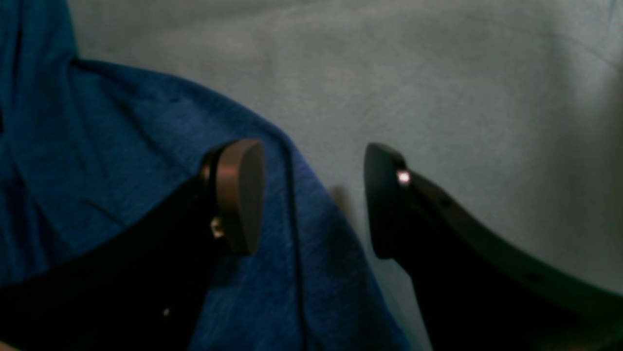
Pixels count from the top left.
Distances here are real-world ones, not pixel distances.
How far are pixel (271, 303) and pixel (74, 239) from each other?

0.119 m

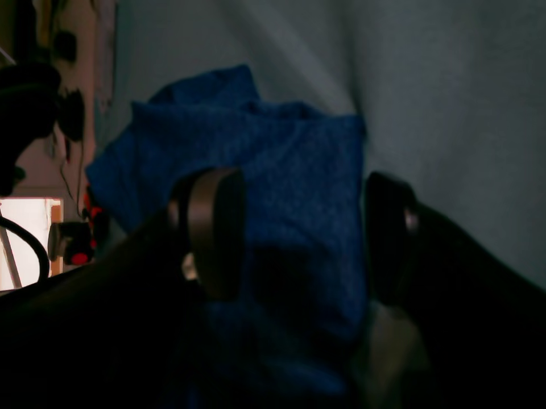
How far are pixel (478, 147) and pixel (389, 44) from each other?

0.054 m

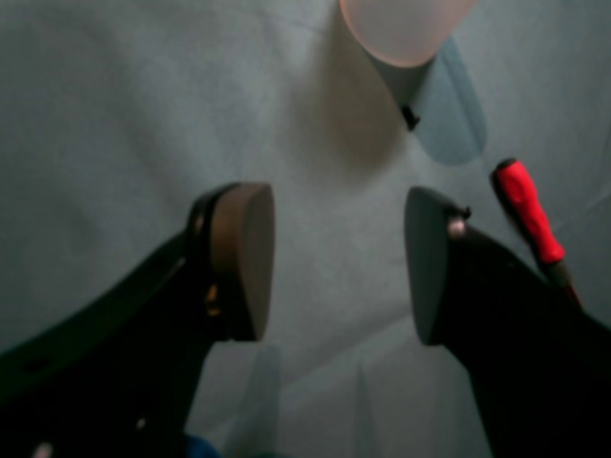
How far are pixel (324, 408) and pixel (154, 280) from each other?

0.160 m

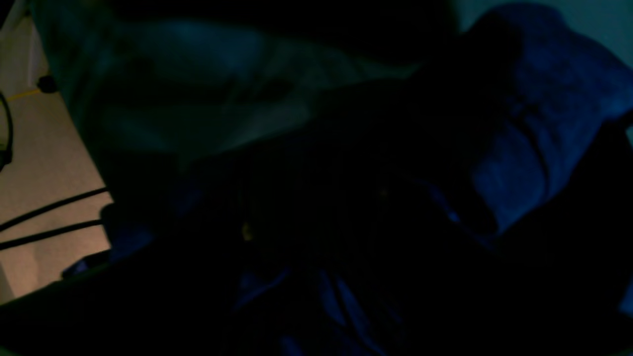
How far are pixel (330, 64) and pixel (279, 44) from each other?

0.030 m

